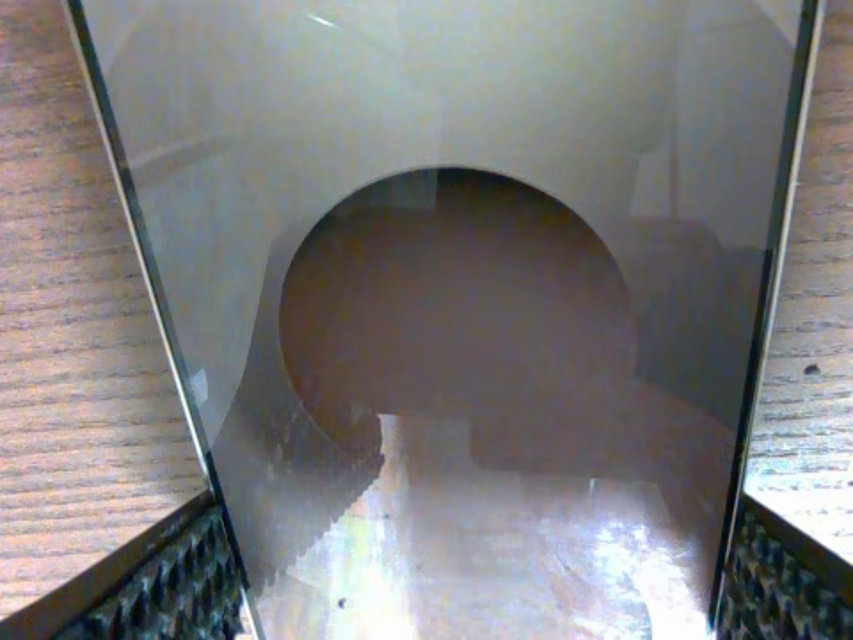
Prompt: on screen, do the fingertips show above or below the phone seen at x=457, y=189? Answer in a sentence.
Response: In the photo, the fingertips are below the phone seen at x=457, y=189.

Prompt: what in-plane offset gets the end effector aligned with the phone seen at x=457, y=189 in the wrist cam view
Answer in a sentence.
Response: Aligning the claw with the phone seen at x=457, y=189 in the tool frame takes 0.003 m to the left and 0.057 m up.

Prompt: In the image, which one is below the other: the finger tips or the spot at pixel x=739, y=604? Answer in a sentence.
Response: In the image, the spot at pixel x=739, y=604 is below the finger tips.

